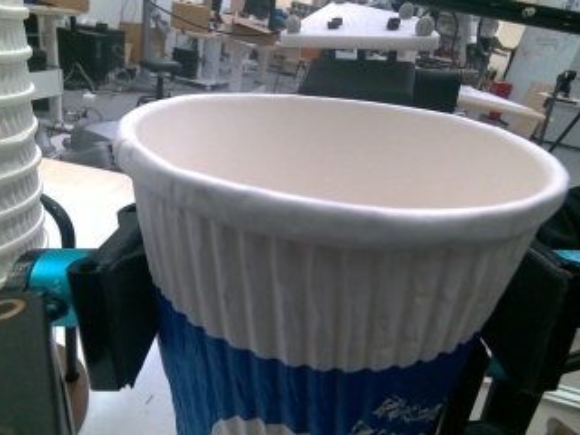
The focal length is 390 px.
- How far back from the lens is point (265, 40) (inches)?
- about 95.3 in
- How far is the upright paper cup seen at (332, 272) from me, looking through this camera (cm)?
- about 5.1 cm
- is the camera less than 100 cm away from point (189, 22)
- no
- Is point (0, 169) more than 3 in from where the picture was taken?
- yes
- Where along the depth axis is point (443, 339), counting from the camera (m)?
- about 0.061 m
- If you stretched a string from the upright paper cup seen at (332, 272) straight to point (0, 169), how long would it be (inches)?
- about 5.9 in
